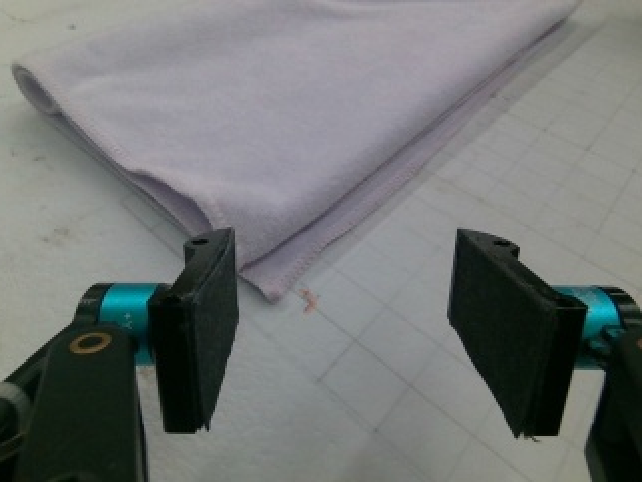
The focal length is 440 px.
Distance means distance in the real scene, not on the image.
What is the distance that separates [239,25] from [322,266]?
0.606ft

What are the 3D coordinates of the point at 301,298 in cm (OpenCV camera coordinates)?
(-0.7, 2.2, 16.4)

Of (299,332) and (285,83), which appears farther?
(285,83)

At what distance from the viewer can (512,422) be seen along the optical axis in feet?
0.256

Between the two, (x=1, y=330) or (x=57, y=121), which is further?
(x=57, y=121)

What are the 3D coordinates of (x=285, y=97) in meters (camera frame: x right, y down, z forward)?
(-0.019, -0.079, 0.237)

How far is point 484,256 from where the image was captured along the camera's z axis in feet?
0.299

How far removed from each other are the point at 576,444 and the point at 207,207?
0.477 feet

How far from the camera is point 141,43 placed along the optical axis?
24.0 centimetres

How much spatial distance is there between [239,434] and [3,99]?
23.0 centimetres

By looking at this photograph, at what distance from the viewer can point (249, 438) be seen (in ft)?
0.426

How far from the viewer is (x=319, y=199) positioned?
0.623ft

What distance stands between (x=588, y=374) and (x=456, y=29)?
0.247 meters

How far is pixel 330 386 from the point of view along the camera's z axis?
0.469 feet

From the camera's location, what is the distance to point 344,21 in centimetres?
30.1

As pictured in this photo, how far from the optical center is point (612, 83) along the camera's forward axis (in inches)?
11.84

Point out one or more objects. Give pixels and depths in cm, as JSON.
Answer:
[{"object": "towel", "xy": [279, 129], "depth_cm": 21.8}]

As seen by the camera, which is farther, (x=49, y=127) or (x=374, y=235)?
(x=49, y=127)
